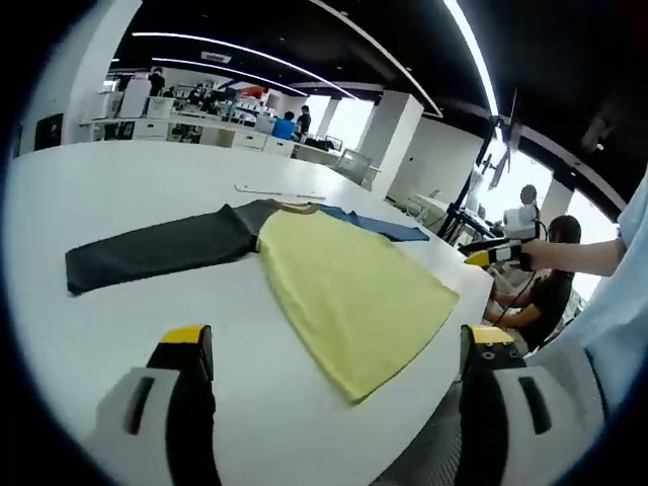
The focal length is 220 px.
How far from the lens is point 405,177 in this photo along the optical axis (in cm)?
506.9

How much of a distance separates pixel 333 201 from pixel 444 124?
5.223 metres

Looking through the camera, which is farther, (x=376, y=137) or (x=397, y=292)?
(x=376, y=137)

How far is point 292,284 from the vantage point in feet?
0.909

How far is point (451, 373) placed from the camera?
0.704 feet

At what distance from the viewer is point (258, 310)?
0.721 feet

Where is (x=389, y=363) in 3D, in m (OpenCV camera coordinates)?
(0.064, 0.147, 0.212)

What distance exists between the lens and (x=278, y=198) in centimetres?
54.1

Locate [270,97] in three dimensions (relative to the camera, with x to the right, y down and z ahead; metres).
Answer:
(-1.607, -3.555, 4.405)

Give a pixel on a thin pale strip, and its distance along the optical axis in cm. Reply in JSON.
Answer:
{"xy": [278, 190], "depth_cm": 58.7}

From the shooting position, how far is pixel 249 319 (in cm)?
20.3

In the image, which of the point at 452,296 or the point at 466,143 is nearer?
the point at 452,296

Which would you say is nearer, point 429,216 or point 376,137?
point 429,216

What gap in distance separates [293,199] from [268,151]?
6.789ft

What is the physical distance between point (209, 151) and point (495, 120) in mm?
1403

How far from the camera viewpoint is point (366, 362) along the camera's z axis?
0.672 ft

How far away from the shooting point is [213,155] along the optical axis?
707 millimetres

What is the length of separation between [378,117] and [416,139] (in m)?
1.291
